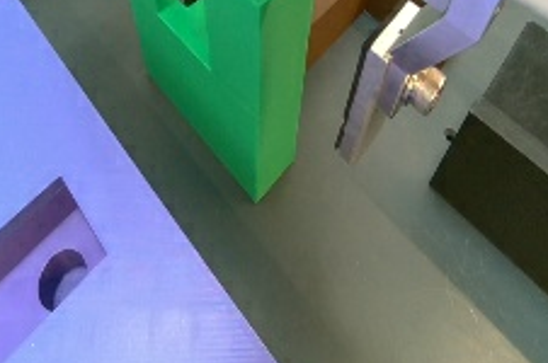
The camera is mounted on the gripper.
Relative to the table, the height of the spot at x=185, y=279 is 5.4 cm.
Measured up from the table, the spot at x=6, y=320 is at 3.3 cm.
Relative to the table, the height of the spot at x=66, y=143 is 5.4 cm.
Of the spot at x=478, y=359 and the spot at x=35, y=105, the spot at x=35, y=105 is higher.
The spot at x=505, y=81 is 1.7 cm above the table.
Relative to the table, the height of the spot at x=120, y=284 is 5.4 cm.
